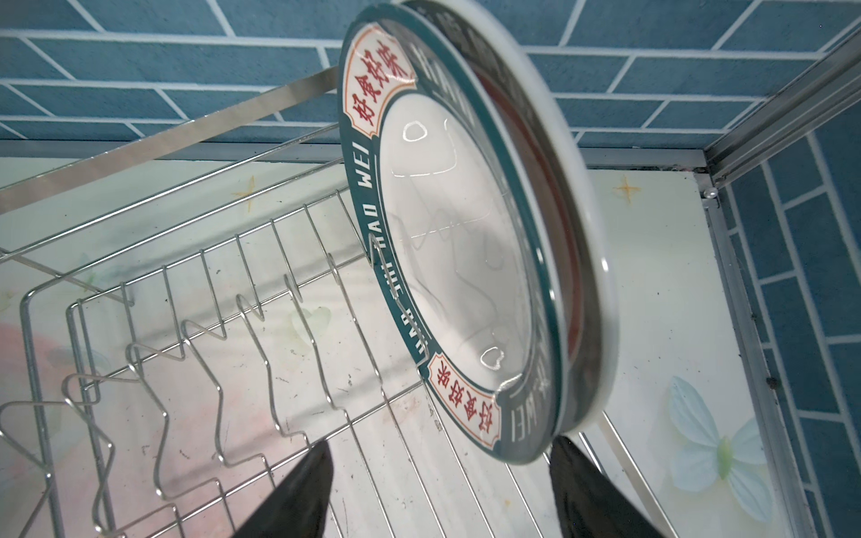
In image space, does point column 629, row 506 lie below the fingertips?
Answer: Yes.
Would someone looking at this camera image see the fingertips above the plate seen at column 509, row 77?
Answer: No.
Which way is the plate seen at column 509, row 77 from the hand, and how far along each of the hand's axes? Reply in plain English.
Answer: The displacement from the fingertips to the plate seen at column 509, row 77 in the end-effector frame is 1.9 centimetres to the right, 9.6 centimetres up and 2.5 centimetres forward.
